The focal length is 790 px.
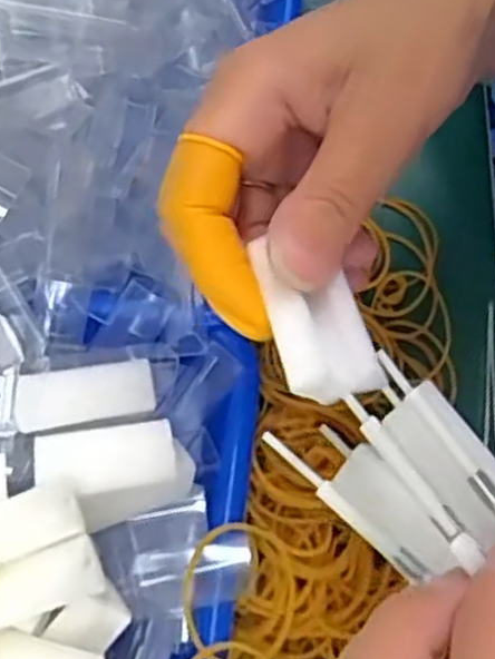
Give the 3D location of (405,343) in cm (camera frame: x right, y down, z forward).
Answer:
(7.1, 0.4, 36.2)

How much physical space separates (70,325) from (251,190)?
0.383 feet

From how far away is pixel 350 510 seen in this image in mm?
216

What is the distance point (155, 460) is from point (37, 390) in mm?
46

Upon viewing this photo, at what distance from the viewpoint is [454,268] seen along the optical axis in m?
0.39

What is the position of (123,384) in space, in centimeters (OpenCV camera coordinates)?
(-4.3, 1.7, 28.7)

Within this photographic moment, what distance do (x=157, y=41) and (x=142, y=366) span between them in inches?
5.58

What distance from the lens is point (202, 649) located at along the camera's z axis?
296 mm

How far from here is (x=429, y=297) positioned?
37.0 centimetres

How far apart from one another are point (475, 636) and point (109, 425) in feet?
0.48

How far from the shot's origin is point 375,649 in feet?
0.62

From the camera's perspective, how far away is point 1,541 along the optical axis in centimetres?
26.2

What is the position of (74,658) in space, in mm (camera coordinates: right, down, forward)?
(-51, 94, 267)

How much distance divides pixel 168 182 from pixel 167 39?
0.15 metres

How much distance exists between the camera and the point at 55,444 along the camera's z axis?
0.901 feet

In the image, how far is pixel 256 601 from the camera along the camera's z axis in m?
0.32

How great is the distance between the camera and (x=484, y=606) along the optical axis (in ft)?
0.58
